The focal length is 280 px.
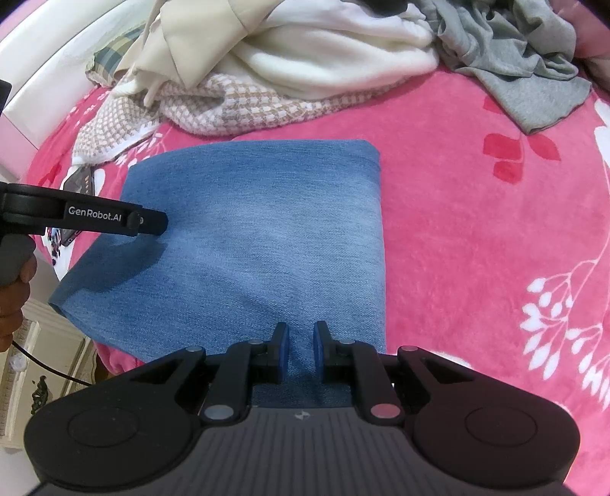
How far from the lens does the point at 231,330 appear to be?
0.498 feet

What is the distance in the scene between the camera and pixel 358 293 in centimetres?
16.1

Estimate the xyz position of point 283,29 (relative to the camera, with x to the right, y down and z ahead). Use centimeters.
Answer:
(-1.9, -23.2, 21.6)

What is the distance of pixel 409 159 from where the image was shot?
0.750 ft

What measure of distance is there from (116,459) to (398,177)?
24.4 cm

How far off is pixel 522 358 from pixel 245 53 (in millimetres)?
369

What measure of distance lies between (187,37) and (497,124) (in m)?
0.341

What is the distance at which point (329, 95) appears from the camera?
0.878 ft

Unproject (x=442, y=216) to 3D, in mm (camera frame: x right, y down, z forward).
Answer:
(108, -35, 200)

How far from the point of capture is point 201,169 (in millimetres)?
191

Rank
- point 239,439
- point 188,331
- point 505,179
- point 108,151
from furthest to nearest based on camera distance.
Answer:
point 108,151
point 505,179
point 188,331
point 239,439

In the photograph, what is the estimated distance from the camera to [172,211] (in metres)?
0.184

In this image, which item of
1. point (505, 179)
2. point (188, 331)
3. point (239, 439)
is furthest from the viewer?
point (505, 179)

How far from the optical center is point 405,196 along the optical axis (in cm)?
21.4

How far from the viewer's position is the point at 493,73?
9.76 inches

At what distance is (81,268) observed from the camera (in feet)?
0.537

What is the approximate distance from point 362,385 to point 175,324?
12.4cm

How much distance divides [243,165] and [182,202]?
50 millimetres

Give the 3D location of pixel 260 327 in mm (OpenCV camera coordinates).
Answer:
(-23, 36, 153)

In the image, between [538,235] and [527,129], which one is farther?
[527,129]

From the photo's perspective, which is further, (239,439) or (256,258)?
(256,258)

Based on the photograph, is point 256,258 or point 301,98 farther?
point 301,98

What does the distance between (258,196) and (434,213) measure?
0.436 feet
